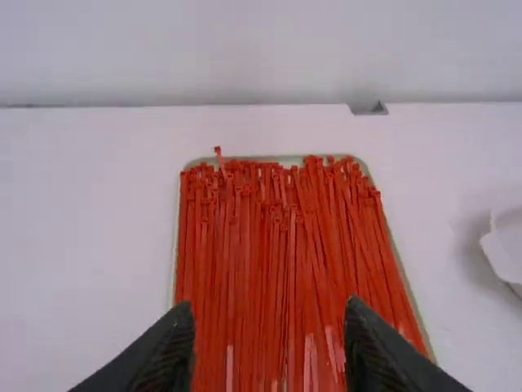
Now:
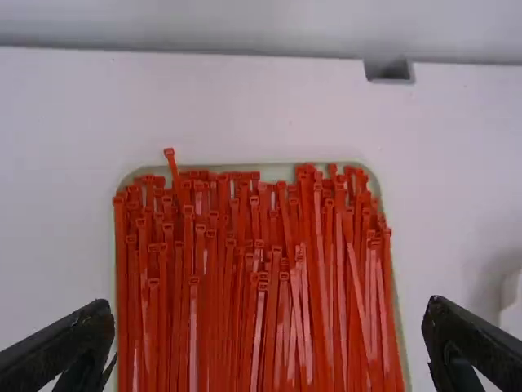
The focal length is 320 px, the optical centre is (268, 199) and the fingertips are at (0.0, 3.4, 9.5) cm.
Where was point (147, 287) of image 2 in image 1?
[200, 223]
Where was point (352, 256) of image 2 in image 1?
[352, 211]
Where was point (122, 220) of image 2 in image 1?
[185, 184]
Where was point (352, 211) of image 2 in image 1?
[348, 183]
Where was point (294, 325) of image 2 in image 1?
[310, 254]
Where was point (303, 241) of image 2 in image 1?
[313, 200]
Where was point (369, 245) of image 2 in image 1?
[365, 205]
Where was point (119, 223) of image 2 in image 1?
[183, 185]
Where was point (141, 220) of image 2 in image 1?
[197, 187]
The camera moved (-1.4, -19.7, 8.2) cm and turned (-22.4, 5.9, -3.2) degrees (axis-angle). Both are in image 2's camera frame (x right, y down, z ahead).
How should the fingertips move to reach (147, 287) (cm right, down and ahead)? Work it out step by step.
In image 1: (200, 223)
Lens distortion: small
With the camera's turn undone = (200, 223) rotated by (22.4, -5.9, 3.2) degrees = (162, 88)
Shift in y = 88 - 287 = -199 px
Pixels from centre = 88 - 199 = -111 px
Depth = (focal length · move down - pixels from centre · move ahead) / shift = (320 · (-19.7) - (-111) · 8.2) / (-199) = (-6304 - (-910.2)) / (-199) = -5393.8 / (-199) = 27.1 cm
Right of the camera = (x - centre x) · depth / focal length = (147 - 268) · 27.1 / 320 = -10.2 cm
Down from the camera = (y - centre y) · depth / focal length = (287 - 199) · 27.1 / 320 = 7.5 cm
From the fingertips = (right, down, depth) - fingertips = (-10.2, 7.5, 27.1) - (0.0, 3.4, 9.5) = (-10.2, 4.1, 17.6) cm
Is that point where the fingertips would close? no
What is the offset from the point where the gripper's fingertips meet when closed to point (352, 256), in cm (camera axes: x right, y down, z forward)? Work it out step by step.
In image 1: (352, 211)
Lens distortion: small
With the camera's turn undone = (352, 211) rotated by (22.4, -5.9, 3.2) degrees = (324, 86)
Shift in y = 86 - 256 = -170 px
Pixels from centre = 86 - 199 = -113 px
Depth = (focal length · move down - pixels from centre · move ahead) / shift = (320 · (-19.7) - (-113) · 8.2) / (-170) = (-6304 - (-926.6)) / (-170) = -5377.4 / (-170) = 31.6 cm
Right of the camera = (x - centre x) · depth / focal length = (352 - 268) · 31.6 / 320 = 8.3 cm
Down from the camera = (y - centre y) · depth / focal length = (256 - 199) · 31.6 / 320 = 5.6 cm
From the fingertips = (right, down, depth) - fingertips = (8.3, 5.6, 31.6) - (0.0, 3.4, 9.5) = (8.3, 2.2, 22.1) cm
Is that point where the fingertips would close? no
